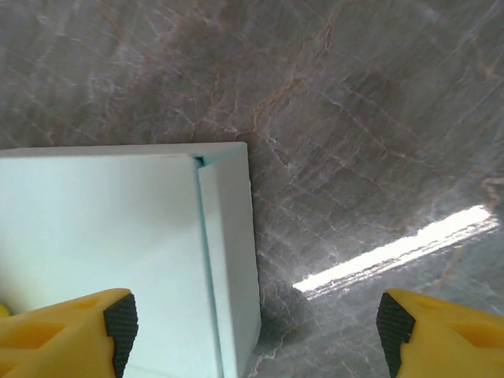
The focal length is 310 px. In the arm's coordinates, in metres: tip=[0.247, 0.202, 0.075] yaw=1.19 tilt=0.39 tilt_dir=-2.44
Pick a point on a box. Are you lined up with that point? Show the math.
Box: at (151, 220)
Spot straight below the gripper: (298, 227)
Offset right in the image ≈ -0.046 m
Offset up in the image ≈ 0.015 m
Image right, in the arm's axes = (cos(yaw), sin(yaw)) = (cos(1.19), sin(1.19)) = (0.372, 0.928)
Image up, in the arm's axes = (-sin(yaw), cos(yaw)) = (-0.928, 0.372)
Move = offset right * image right + offset up * image up = -0.046 * (0.372, 0.928) + 0.015 * (-0.928, 0.372) = (-0.031, -0.037) m
New position = tip + move = (0.247, 0.202) + (-0.031, -0.037) = (0.216, 0.165) m
Distance to move = sqrt((-0.031)^2 + (-0.037)^2) = 0.048 m
Lined up (within 0.02 m)? 0.048 >= 0.02, so no
